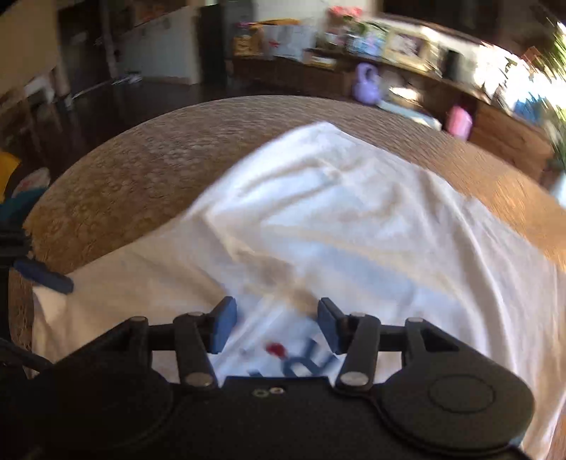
(1) Need depth of the spot at (328, 426) from the camera. No need to be exact.
Solution: 43 mm
(2) Which of the spot at (452, 205) and the spot at (72, 167) is the camera farther from?
Solution: The spot at (72, 167)
(3) If I drew a straight line from the spot at (328, 426) to the spot at (350, 99), how long would it be? No need to be exact.
Solution: 1725 mm
(4) Give me the range from the camera to the spot at (491, 206). No need to be exact.
Solution: 257 mm
